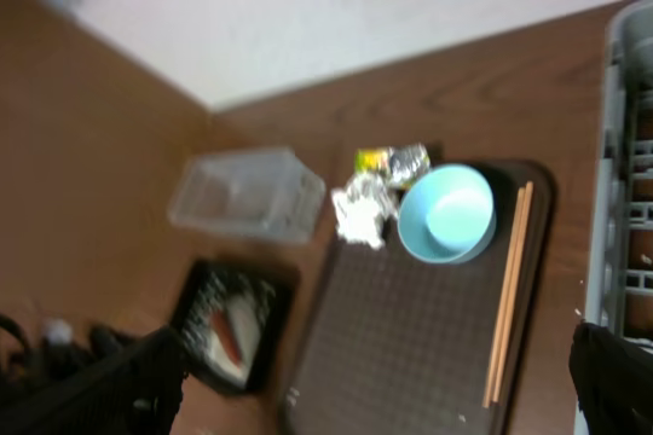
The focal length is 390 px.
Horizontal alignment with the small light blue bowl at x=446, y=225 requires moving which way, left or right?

Right.

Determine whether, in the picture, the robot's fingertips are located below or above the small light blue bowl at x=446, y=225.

Below.

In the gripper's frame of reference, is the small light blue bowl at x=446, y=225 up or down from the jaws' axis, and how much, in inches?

Down 5.7 inches.

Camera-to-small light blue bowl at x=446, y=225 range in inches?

19.5 inches.

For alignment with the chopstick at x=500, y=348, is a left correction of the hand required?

No.

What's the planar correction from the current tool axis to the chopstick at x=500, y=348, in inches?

Right 5.2 inches; down 8.7 inches.

